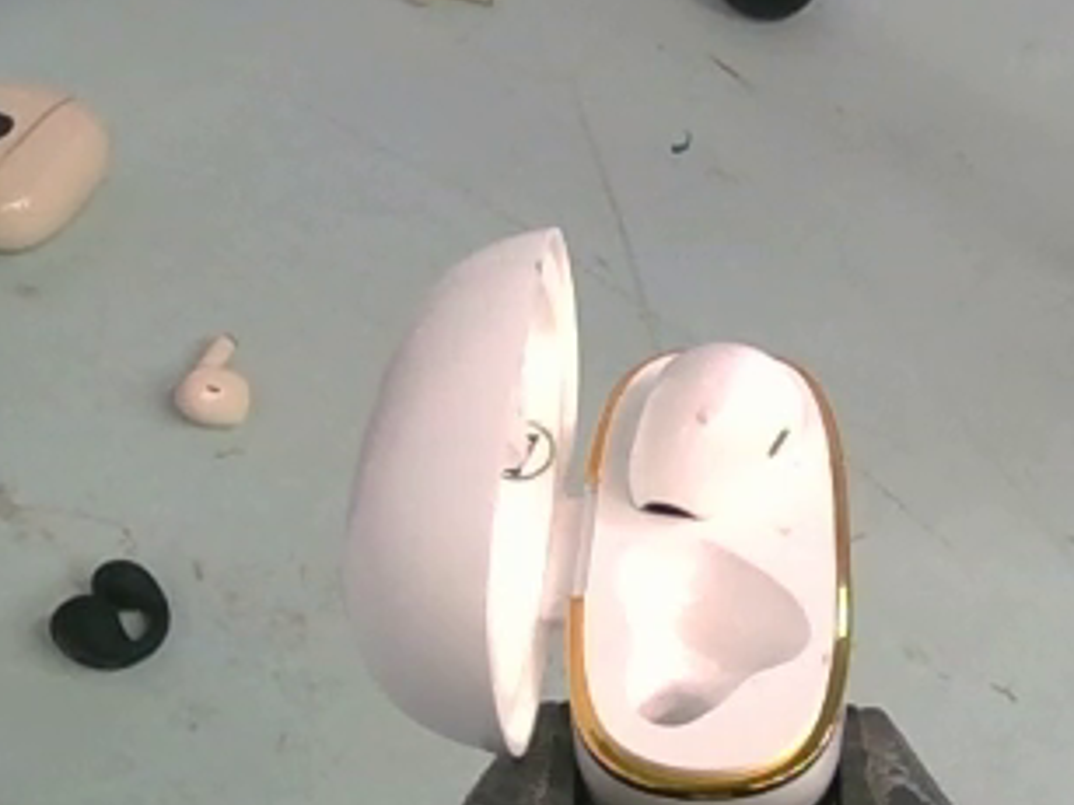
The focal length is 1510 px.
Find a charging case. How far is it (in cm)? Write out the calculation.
Pixel: (505, 554)
Opposite edges: (368, 436), (842, 707)
Size in pixels = sqrt((842 - 368)**2 + (707 - 436)**2) = 546 px
Real size ~ 4.2 cm
Distance from the camera = focal length * real size / size in pixels = 1510 * 4.2 / 546 = 11.6 cm
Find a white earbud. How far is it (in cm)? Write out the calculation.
Pixel: (722, 414)
Opposite edges: (642, 418), (794, 443)
Size in pixels = sqrt((794 - 642)**2 + (443 - 418)**2) = 154 px
Real size ~ 1.4 cm
Distance from the camera = focal length * real size / size in pixels = 1510 * 1.4 / 154 = 13.7 cm
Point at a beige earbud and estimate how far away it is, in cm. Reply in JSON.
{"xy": [218, 397], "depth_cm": 38.1}
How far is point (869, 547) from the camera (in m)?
0.41
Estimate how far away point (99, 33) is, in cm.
46.5
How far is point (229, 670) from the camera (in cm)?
34.7
